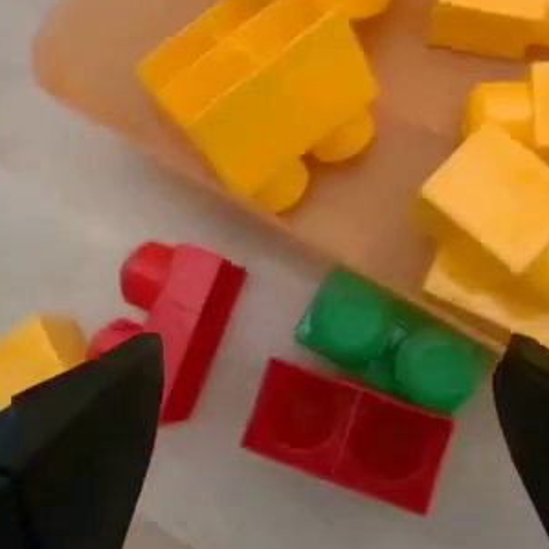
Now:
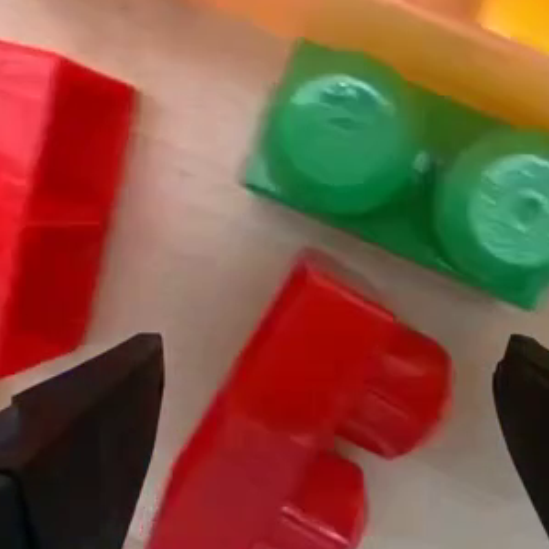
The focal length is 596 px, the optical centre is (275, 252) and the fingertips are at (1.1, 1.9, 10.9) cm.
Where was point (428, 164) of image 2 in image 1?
[400, 336]
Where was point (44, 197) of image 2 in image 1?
[202, 330]
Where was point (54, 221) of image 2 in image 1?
[202, 344]
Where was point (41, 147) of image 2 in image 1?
[204, 302]
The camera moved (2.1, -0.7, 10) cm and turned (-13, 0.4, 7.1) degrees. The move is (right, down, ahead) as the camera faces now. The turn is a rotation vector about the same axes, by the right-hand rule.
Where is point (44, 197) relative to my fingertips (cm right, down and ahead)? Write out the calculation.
Match in image 1: (202, 330)
Lens distortion: small
Corrected for the turn = (202, 330) rotated by (13, -0.4, -7.1) degrees = (200, 203)
Parallax in x = 200 - 44 = 156 px
Pixels from centre = 200 - 275 = -75 px
Depth = (focal length * move right - pixels from centre * move ahead) / parallax = (596 * 2.1 - (-75) * 10) / 156 = (1251.6 - (-750)) / 156 = 2001.6 / 156 = 12.8 cm
Right of the camera = (x - centre x) * depth / focal length = (44 - 275) * 12.8 / 596 = -5.0 cm
Down from the camera = (y - centre y) * depth / focal length = (197 - 252) * 12.8 / 596 = -1.2 cm
Offset = (right, down, depth) - fingertips = (-5.0, -1.2, 12.8) - (1.1, 1.9, 10.9) = (-6.1, -3.1, 1.9) cm
Between the fingers? no
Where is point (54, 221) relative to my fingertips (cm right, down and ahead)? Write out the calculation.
Match in image 1: (202, 344)
Lens distortion: small
Corrected for the turn = (202, 344) rotated by (13, -0.4, -7.1) degrees = (202, 217)
Parallax in x = 202 - 54 = 148 px
Pixels from centre = 202 - 275 = -73 px
Depth = (focal length * move right - pixels from centre * move ahead) / parallax = (596 * 2.1 - (-73) * 10) / 148 = (1251.6 - (-730)) / 148 = 1981.6 / 148 = 13.4 cm
Right of the camera = (x - centre x) * depth / focal length = (54 - 275) * 13.4 / 596 = -5.0 cm
Down from the camera = (y - centre y) * depth / focal length = (221 - 252) * 13.4 / 596 = -0.7 cm
Offset = (right, down, depth) - fingertips = (-5.0, -0.7, 13.4) - (1.1, 1.9, 10.9) = (-6.1, -2.6, 2.5) cm
Between the fingers? no
